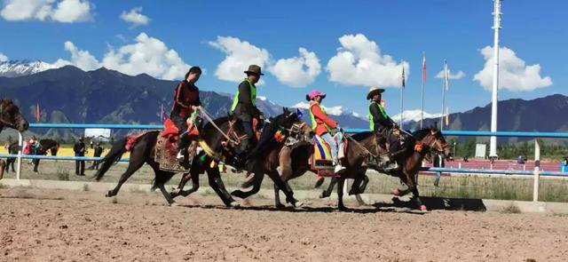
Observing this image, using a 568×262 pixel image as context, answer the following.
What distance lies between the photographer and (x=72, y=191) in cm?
1293

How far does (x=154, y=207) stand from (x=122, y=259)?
14.7 feet

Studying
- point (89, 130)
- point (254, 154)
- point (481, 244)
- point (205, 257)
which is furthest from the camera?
point (89, 130)

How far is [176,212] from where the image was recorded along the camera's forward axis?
865 cm

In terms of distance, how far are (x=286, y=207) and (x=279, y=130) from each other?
157 centimetres

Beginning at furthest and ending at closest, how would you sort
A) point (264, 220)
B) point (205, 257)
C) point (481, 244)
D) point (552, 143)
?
1. point (552, 143)
2. point (264, 220)
3. point (481, 244)
4. point (205, 257)

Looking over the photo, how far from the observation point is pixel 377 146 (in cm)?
1099

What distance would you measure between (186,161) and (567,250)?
19.6 feet

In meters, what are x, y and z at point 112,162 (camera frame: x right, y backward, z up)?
(-3.10, -10.75, -0.58)

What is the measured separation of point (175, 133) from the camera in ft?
33.1

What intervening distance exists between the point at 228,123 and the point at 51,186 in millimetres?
6016

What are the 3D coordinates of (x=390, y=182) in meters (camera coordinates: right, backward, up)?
(2.91, -16.20, -1.40)

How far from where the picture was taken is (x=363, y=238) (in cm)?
679

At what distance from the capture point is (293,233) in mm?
6957

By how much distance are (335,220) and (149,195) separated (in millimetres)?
5223

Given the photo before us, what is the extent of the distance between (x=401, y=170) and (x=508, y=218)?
7.42 feet

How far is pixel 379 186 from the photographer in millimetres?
14828

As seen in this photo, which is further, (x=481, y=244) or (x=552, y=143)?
(x=552, y=143)

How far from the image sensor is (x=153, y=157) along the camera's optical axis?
34.0 ft

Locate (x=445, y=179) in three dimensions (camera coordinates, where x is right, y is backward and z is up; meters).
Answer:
(4.43, -16.33, -1.34)

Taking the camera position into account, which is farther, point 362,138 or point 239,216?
point 362,138

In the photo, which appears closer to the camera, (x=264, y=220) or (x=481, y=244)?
(x=481, y=244)

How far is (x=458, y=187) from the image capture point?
13469mm
